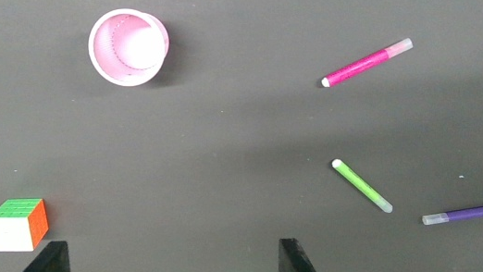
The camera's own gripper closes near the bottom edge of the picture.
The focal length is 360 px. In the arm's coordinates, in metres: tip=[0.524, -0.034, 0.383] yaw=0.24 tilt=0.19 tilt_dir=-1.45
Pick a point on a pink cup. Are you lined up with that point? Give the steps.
Pink cup: at (128, 41)
Where the gripper would land: (196, 99)
Gap right in the picture ≈ -0.096 m
Gap up in the picture ≈ 0.087 m
Picture right, in the arm's axes = (cos(yaw), sin(yaw)) = (cos(0.24), sin(0.24)) = (0.971, 0.238)
Picture up, in the arm's axes = (-sin(yaw), cos(yaw)) = (-0.238, 0.971)
Move = gap right · picture right + gap up · picture up = -0.096 · (0.971, 0.238) + 0.087 · (-0.238, 0.971) = (-0.114, 0.062) m
New position = tip + move = (0.524, -0.034) + (-0.114, 0.062) = (0.410, 0.028) m
Length of the move = √((-0.114)² + 0.062²) = 0.130 m
Lined up (within 0.02 m)? 0.130 ≥ 0.02, so no
